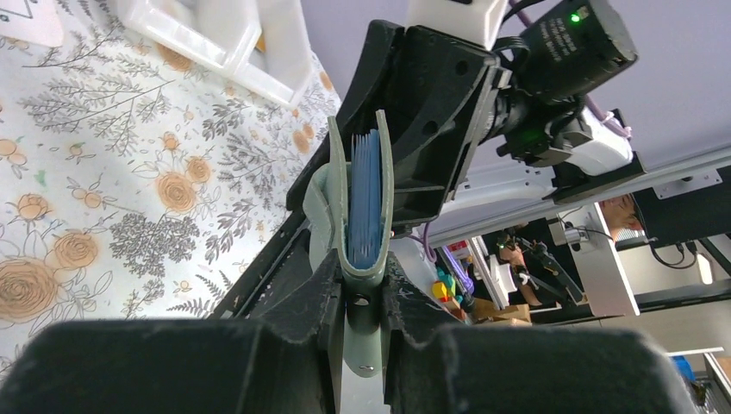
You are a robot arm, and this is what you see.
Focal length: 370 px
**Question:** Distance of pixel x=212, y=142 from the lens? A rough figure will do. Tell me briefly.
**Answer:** From where the picture was taken, pixel x=212, y=142 is about 42 cm away.

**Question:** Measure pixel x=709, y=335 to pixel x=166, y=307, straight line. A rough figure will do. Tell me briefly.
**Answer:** The segment joining pixel x=709, y=335 and pixel x=166, y=307 has a length of 508 cm.

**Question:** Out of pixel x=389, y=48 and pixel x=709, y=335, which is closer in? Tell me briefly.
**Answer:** Between pixel x=389, y=48 and pixel x=709, y=335, the one that comes first in depth is pixel x=389, y=48.

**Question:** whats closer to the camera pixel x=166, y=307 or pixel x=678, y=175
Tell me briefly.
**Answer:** In the depth comparison of pixel x=166, y=307 and pixel x=678, y=175, the closer one is pixel x=166, y=307.

